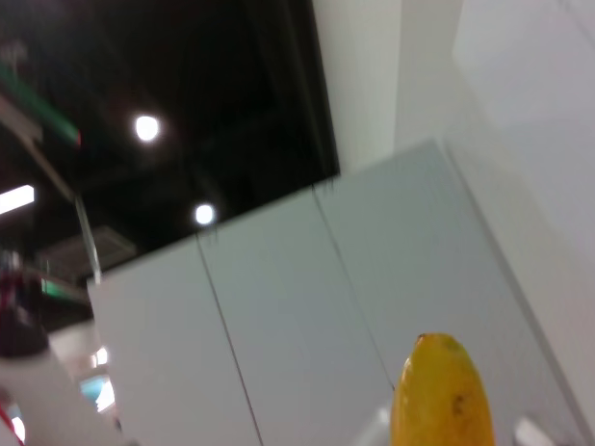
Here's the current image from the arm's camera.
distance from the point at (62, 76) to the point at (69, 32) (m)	0.34
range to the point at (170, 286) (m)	1.51
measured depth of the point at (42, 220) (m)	4.34
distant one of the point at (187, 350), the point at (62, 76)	point at (62, 76)
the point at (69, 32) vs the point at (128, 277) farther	point at (69, 32)
